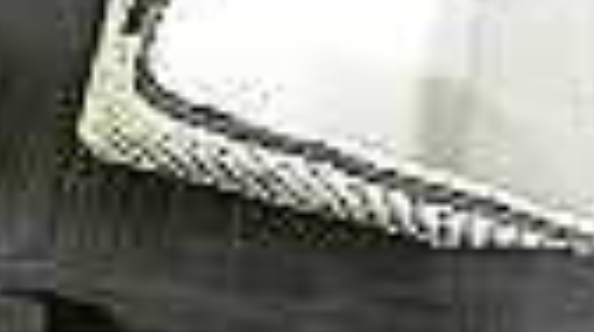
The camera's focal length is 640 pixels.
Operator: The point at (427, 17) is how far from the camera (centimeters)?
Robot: 65.8 cm
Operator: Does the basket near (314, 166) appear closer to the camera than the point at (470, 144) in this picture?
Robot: yes
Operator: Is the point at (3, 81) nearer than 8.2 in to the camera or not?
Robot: no
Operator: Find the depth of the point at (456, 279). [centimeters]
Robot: 67.0 cm
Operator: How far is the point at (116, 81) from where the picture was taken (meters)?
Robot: 0.386 m
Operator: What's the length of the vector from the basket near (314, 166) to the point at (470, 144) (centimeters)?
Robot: 29.1 cm
